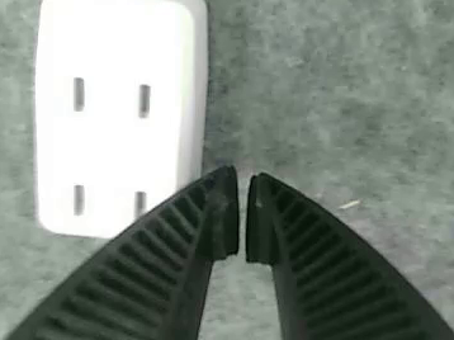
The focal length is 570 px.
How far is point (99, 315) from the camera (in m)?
0.085
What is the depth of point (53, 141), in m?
0.107
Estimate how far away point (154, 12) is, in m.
0.100
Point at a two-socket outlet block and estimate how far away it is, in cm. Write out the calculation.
Pixel: (121, 124)
Edge pixels: (34, 92), (206, 92)
Span in pixels = 206 - 34 = 172 px
Actual span ≈ 3.1 cm
Depth = focal length × actual span / span in pixels = 570 × 3.1 / 172 = 10.3 cm
